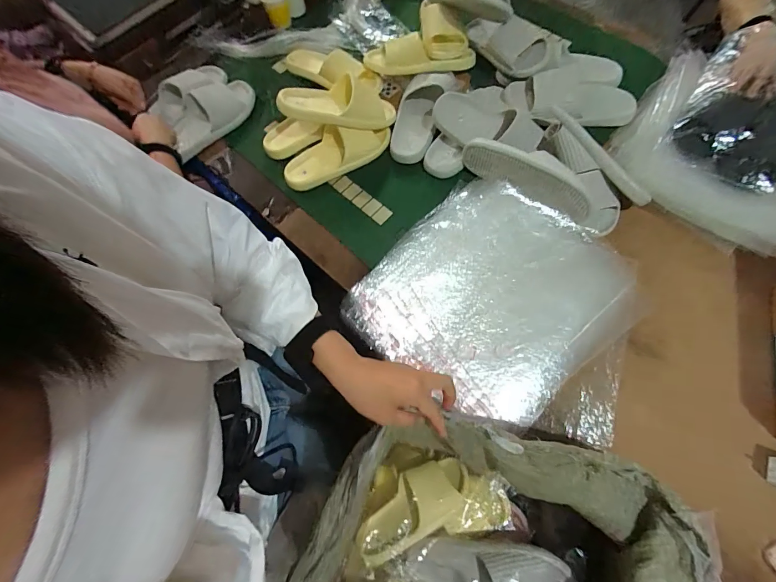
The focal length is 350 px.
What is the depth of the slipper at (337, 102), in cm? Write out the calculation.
Edges: (276, 97), (396, 112)
Physical size parallel to the image plane ≈ 25.7 cm
Size in the image = √((396 − 276)² + (112 − 97)²) = 121 px
Distance = focal length × physical size / size in the image = 350 × 25.7 / 121 = 74.3 cm
